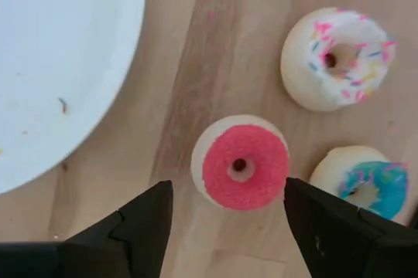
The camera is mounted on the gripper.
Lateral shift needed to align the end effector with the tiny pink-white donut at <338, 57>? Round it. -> My estimate is 2 inches to the right.
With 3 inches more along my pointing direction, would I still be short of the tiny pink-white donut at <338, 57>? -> No
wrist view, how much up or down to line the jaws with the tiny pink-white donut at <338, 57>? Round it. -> 2 inches up in the tool frame.
